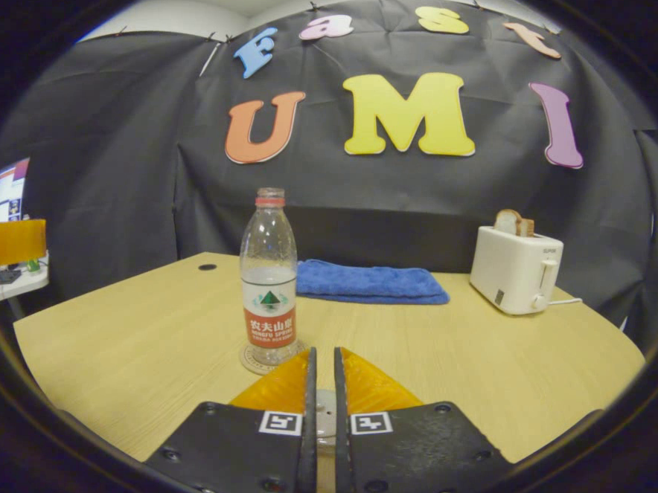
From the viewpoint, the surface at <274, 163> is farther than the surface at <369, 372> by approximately 0.586 metres.
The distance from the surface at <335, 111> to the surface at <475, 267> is 0.624 metres.
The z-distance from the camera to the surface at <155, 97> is 0.654 metres.
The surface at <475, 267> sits 0.512 metres from the camera.
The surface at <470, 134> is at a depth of 0.486 metres.
